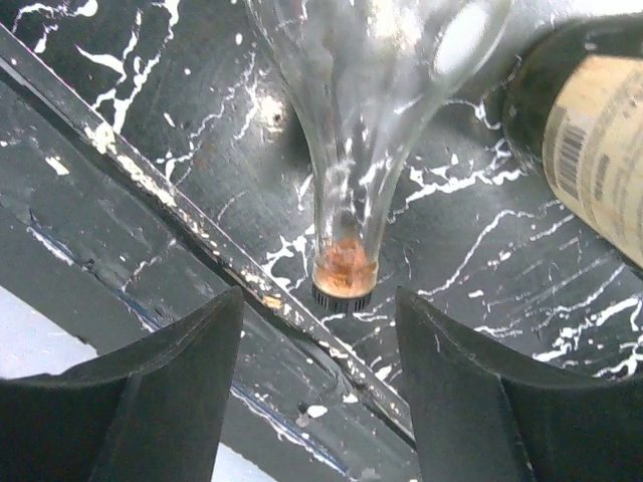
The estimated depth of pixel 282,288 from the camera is 24.8 cm.
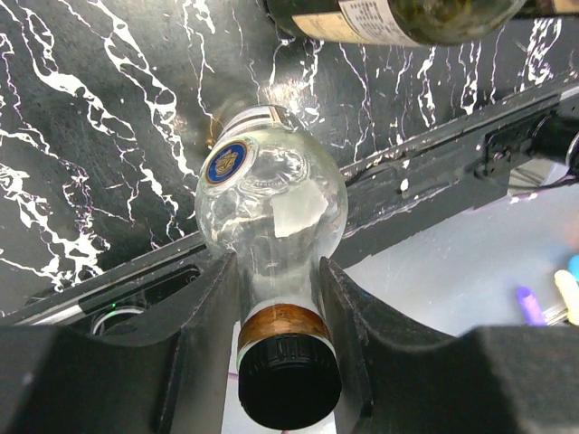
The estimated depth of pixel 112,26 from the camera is 27.6 cm.
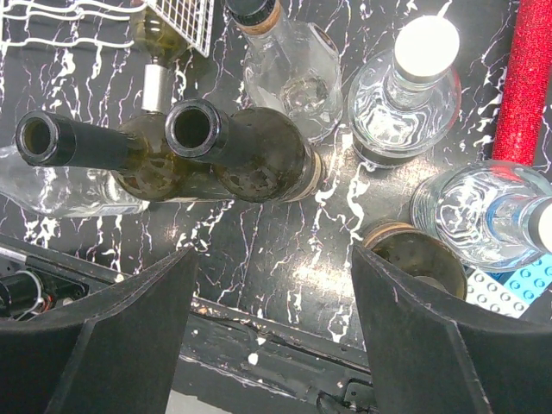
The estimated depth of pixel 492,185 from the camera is 24.9 cm.
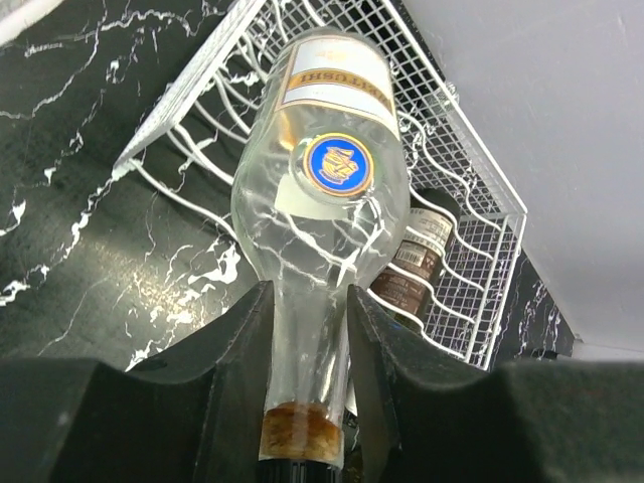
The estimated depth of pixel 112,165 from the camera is 31.8 cm.
